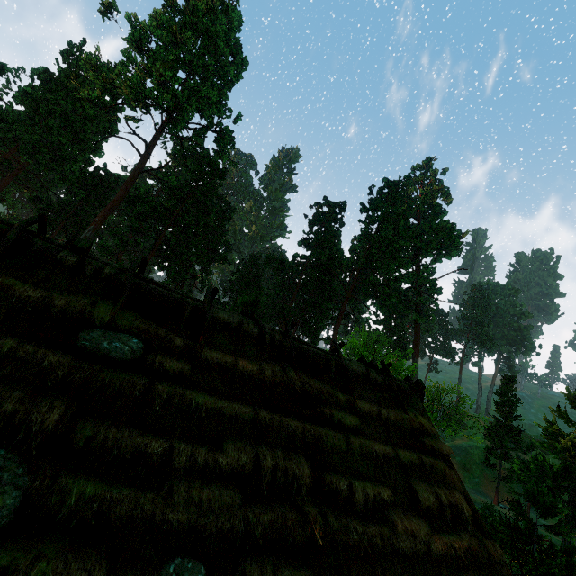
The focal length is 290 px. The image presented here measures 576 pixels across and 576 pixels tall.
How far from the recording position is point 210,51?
37.5 meters

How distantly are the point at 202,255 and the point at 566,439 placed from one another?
39290mm

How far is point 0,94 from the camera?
36.4 m

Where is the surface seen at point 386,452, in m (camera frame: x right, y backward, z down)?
(2.17, -6.33, 3.61)

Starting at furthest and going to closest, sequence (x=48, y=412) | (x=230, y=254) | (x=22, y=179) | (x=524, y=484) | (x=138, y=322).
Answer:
(x=230, y=254), (x=22, y=179), (x=524, y=484), (x=138, y=322), (x=48, y=412)

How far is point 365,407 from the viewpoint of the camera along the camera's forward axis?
23.5 feet

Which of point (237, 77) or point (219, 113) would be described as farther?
point (237, 77)

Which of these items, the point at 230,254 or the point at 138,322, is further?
the point at 230,254

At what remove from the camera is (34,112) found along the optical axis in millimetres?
34781

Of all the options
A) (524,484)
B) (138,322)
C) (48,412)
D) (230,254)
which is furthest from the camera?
(230,254)

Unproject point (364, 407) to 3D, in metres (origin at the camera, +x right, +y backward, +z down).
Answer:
(1.88, -7.14, 2.96)

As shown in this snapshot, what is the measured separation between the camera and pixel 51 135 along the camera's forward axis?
123 feet

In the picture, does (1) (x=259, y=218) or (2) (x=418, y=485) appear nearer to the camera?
(2) (x=418, y=485)

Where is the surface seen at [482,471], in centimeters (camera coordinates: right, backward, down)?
(2780, -4109, 2613)

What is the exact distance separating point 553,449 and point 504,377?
20691 millimetres

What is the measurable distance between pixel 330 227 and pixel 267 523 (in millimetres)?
48772

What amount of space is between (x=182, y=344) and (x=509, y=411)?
48.8 meters

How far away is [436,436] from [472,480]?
4456 centimetres

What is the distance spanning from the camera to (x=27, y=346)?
13.2 feet

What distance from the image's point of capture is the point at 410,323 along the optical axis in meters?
67.4

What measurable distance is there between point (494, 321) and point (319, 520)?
3432 inches

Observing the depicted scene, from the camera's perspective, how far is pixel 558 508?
9828mm

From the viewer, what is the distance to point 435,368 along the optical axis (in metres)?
72.4
